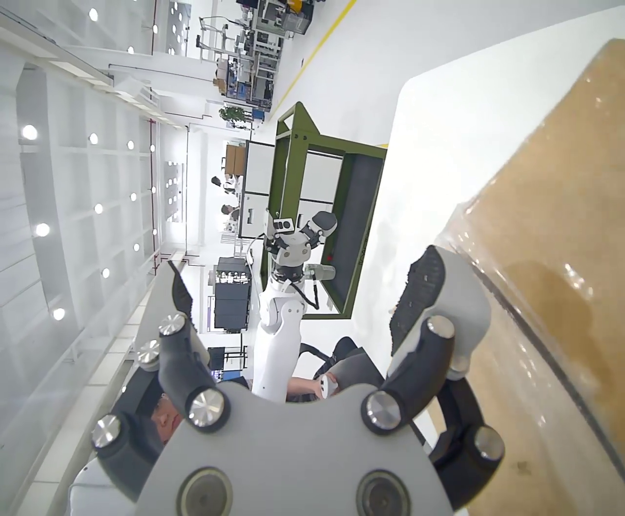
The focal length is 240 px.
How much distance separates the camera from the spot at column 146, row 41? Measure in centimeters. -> roughly 494.7 centimetres
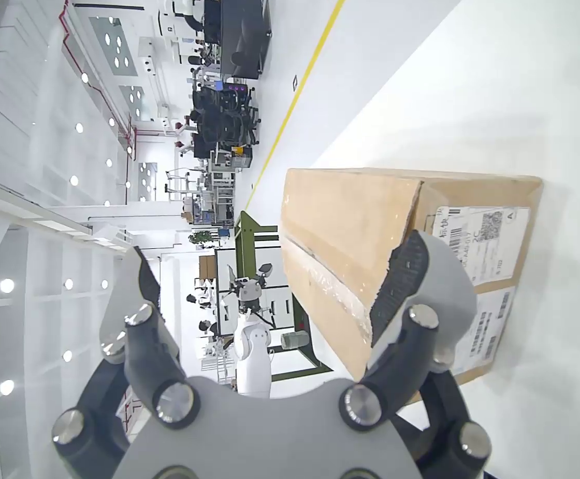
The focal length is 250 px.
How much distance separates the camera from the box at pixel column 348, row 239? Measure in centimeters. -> roughly 27.4 centimetres
